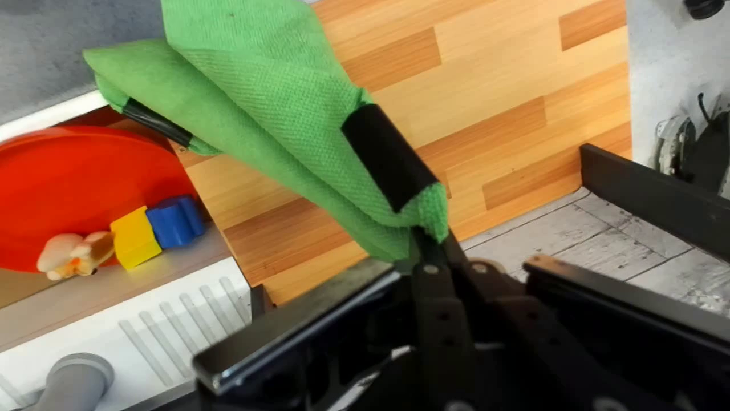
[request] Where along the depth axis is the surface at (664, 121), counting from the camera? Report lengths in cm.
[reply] 110.9
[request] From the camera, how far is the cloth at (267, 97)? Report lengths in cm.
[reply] 16.7
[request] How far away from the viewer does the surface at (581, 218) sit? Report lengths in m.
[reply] 0.377
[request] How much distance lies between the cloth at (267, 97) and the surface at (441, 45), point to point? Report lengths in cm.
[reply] 21.4
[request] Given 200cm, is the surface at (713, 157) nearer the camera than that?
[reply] Yes.
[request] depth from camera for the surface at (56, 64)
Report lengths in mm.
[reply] 786
